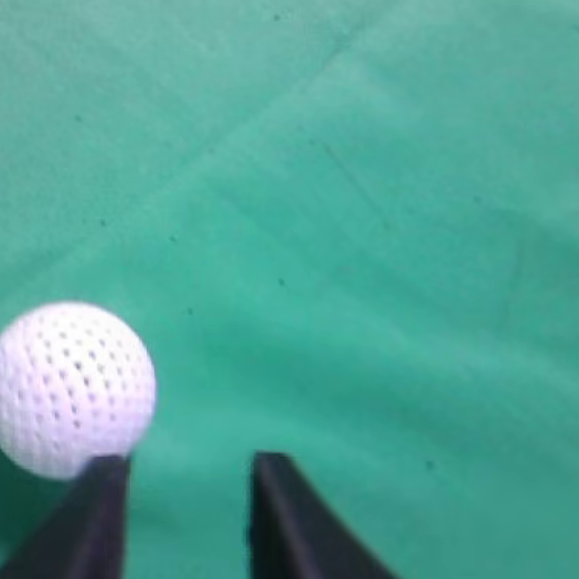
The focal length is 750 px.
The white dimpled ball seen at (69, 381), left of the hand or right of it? left
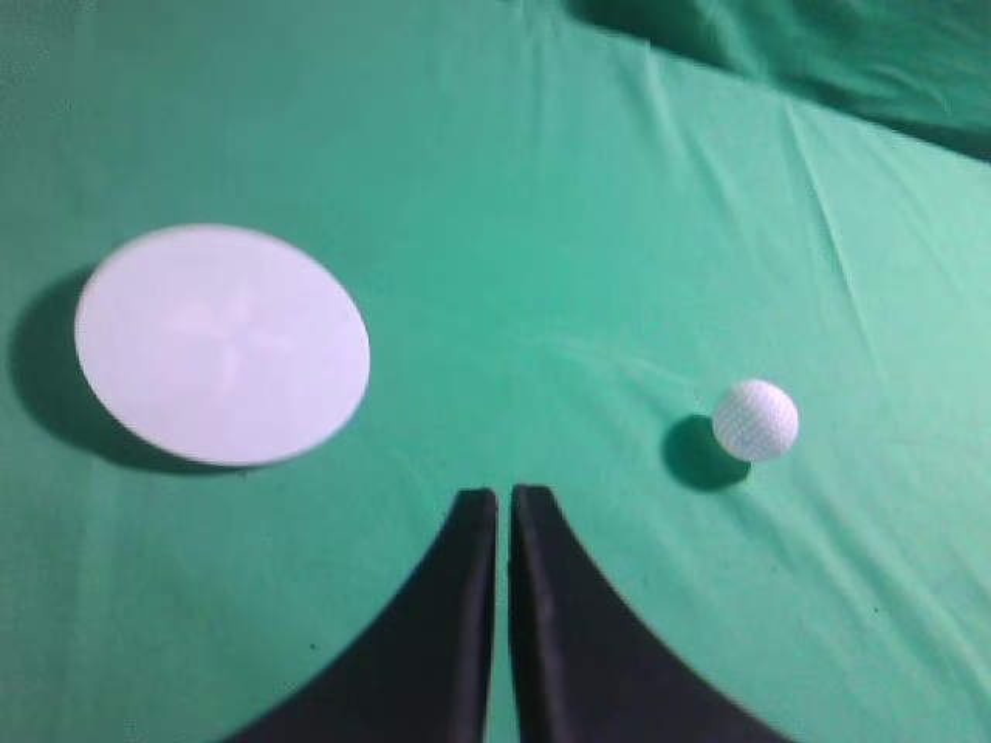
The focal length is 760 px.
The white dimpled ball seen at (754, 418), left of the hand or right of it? right
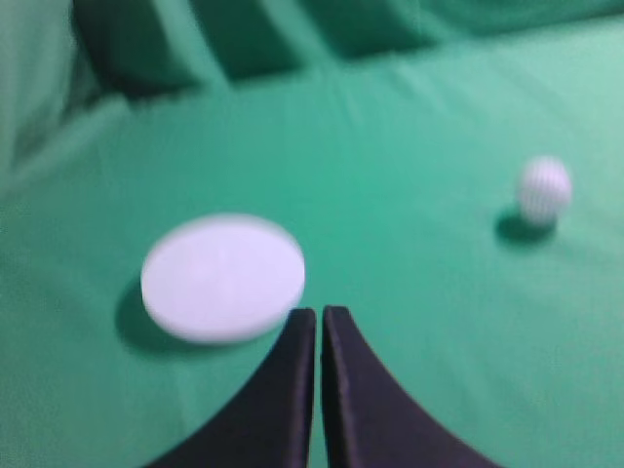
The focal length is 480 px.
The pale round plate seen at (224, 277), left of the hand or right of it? left
